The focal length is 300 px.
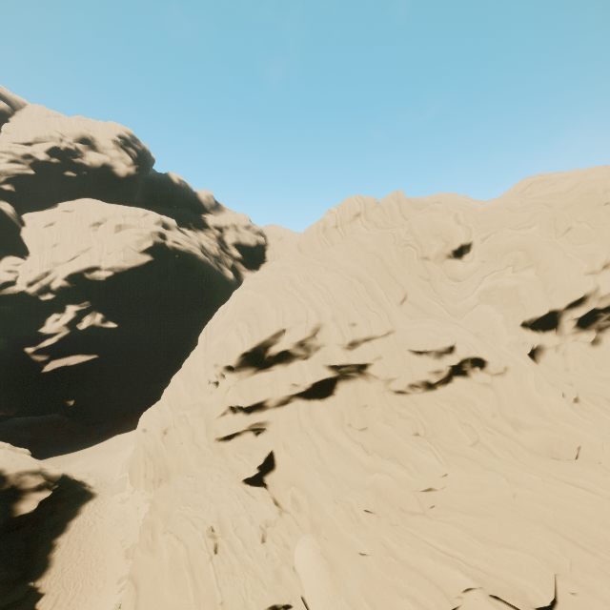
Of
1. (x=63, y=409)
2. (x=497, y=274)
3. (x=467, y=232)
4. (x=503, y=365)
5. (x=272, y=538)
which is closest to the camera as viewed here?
(x=272, y=538)

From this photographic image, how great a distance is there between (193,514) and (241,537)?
3753 millimetres

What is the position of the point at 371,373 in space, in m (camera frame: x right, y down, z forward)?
(5.55, 5.71, 25.55)

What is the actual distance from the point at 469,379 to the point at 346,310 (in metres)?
11.2

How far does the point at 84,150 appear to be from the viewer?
227 ft

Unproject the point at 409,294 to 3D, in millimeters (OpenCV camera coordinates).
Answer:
(10148, -973, 29656)

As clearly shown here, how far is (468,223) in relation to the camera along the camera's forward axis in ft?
98.7

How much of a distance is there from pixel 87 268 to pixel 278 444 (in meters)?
47.7

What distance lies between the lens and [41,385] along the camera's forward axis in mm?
48094

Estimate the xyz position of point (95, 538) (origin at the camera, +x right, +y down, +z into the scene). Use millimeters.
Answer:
(-17438, 19424, 25422)

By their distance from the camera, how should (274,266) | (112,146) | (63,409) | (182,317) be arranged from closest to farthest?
(274,266) → (63,409) → (182,317) → (112,146)

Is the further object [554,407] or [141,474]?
[141,474]

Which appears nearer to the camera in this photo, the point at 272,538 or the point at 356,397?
the point at 272,538

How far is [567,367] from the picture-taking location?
2281cm

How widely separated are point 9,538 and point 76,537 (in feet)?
14.6

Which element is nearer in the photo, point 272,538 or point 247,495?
point 272,538

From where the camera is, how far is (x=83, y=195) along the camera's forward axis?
2554 inches

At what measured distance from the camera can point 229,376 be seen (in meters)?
28.6

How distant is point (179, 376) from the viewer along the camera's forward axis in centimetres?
3819

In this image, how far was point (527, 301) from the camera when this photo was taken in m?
23.1

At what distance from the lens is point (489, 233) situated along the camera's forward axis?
28344mm

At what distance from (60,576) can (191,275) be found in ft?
173

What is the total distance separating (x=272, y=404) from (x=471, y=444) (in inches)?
624
